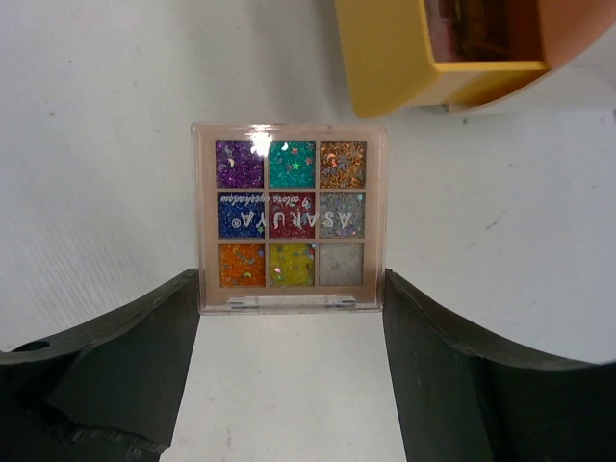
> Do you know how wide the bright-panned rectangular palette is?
0.075 meters
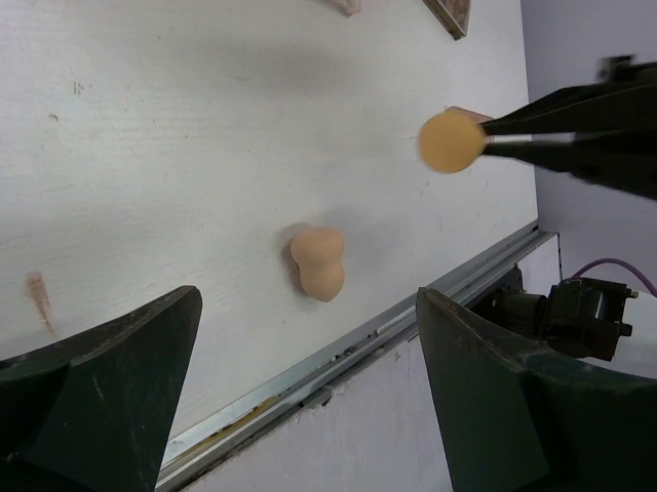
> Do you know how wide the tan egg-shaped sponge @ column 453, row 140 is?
0.036 meters
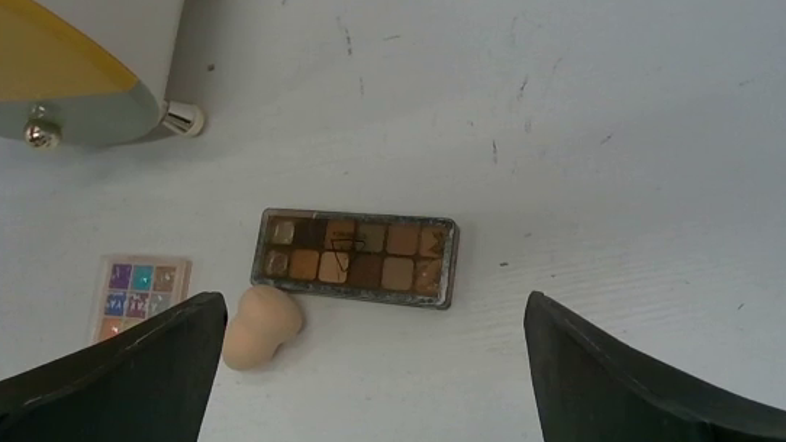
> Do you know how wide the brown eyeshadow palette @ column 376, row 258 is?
0.051 meters
